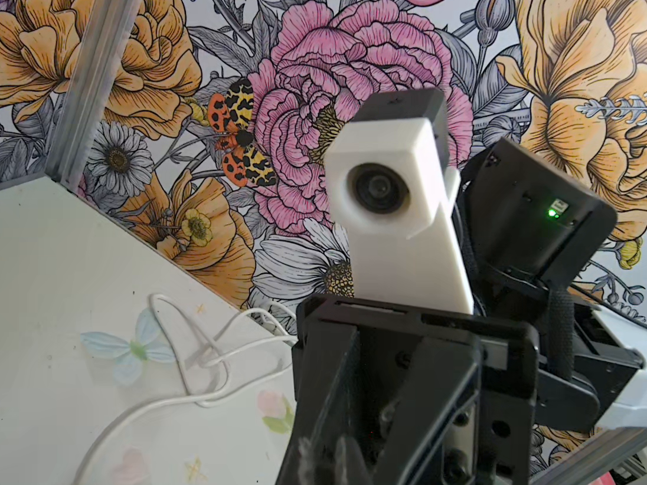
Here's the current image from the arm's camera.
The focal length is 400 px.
The distance from the camera to point column 199, row 122 is 64 cm.
Looking through the camera, point column 83, row 359 is about 46 cm away.
Depth-wise, of point column 614, row 324 and point column 601, row 105, the nearer is point column 614, row 324.
Point column 575, row 242 is at a depth of 21 cm.
From the lens, point column 246, row 223 is about 68 cm away.
